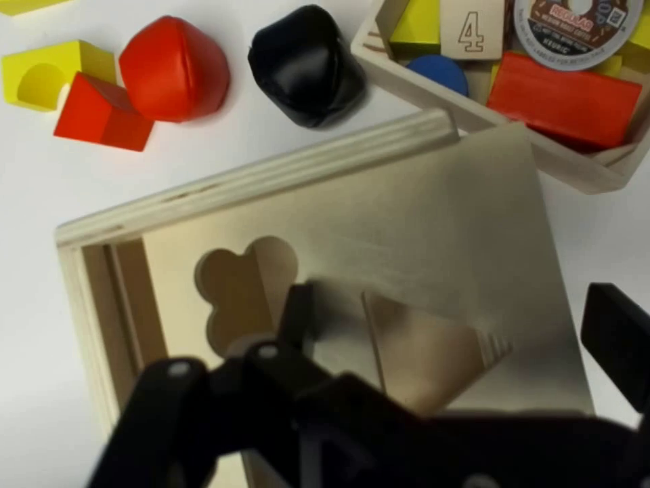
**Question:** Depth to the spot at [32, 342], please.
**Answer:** ~37.4 centimeters

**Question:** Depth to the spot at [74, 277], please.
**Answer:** ~17.3 centimeters

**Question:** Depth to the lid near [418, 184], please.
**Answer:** ~14.5 centimeters

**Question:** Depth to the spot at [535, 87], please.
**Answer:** ~21.8 centimeters

